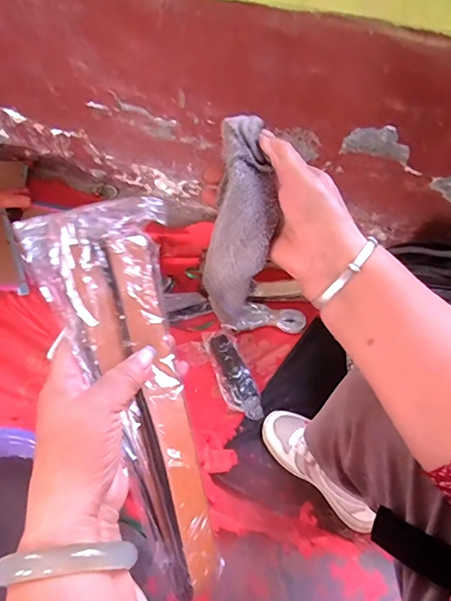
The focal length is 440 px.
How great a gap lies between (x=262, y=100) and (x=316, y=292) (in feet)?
2.259

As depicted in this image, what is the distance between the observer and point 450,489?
1.049 feet

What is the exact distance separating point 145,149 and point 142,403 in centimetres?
92.0

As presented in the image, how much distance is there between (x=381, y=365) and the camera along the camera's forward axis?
1.054ft

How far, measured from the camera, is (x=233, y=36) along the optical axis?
2.667 feet

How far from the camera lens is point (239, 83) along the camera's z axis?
2.894 feet

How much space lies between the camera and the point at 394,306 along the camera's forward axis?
0.314 m

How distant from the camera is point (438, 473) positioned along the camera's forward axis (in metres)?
0.322

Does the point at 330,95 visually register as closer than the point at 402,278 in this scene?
No

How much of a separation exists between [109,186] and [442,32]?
835 millimetres

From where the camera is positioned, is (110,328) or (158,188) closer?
(110,328)

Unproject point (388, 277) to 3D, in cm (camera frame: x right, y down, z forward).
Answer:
(11.7, -1.6, 31.8)

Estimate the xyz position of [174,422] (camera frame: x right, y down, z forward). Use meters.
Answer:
(-0.035, 0.083, 0.301)

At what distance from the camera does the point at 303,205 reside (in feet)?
1.069

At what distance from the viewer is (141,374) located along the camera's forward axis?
296mm

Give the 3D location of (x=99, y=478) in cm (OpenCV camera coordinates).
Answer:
(-7.1, 10.1, 25.1)

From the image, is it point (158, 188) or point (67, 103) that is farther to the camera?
point (158, 188)

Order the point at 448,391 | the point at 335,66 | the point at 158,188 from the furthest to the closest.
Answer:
the point at 158,188, the point at 335,66, the point at 448,391

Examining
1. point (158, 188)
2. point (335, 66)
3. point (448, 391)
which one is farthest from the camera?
point (158, 188)

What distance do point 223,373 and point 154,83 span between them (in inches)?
24.67

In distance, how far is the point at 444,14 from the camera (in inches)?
28.18

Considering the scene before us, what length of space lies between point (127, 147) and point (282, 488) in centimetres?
85.6

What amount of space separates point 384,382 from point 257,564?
0.542 meters
